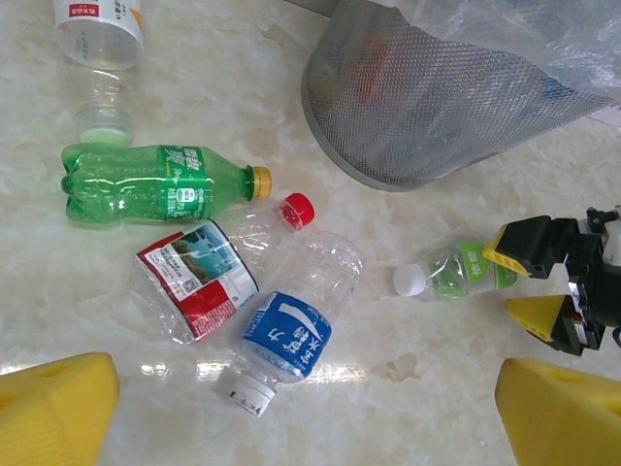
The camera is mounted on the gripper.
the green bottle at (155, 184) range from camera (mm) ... 283
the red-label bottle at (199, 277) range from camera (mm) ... 306
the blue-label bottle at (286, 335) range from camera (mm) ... 294
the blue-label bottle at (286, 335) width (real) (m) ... 0.06
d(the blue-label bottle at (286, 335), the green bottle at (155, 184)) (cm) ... 15
